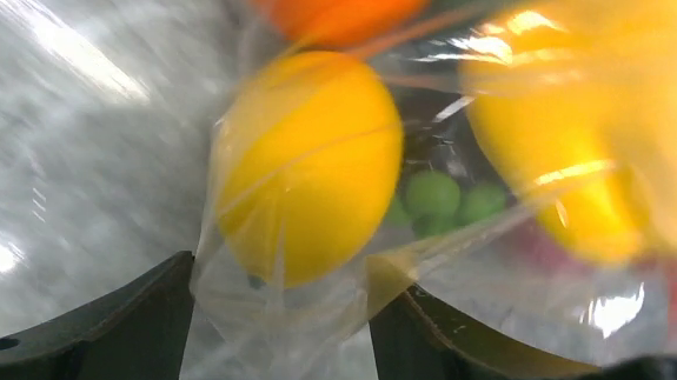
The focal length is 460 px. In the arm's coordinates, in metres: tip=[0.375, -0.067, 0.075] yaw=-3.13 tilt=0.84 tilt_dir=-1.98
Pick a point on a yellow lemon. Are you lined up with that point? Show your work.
Yellow lemon: pixel (306, 166)
Going straight down, the gripper lands at: (278, 263)
Offset right in the picture ≈ 0.006 m
Offset up in the picture ≈ 0.032 m
Picture right, in the arm's axes = (cos(yaw), sin(yaw)) = (cos(-3.13), sin(-3.13)) = (-1.000, -0.012)
Picture up, in the arm's axes = (-sin(yaw), cos(yaw)) = (0.012, -1.000)
Move = offset right × picture right + offset up × picture up = 0.006 × (-1.000, -0.012) + 0.032 × (0.012, -1.000) = (-0.006, -0.032) m
Target = tip + move = (0.375, -0.067) + (-0.006, -0.032) = (0.369, -0.099) m
Distance to move = √((-0.006)² + (-0.032)²) = 0.033 m
Lined up (within 0.02 m)? 0.033 ≥ 0.02, so no
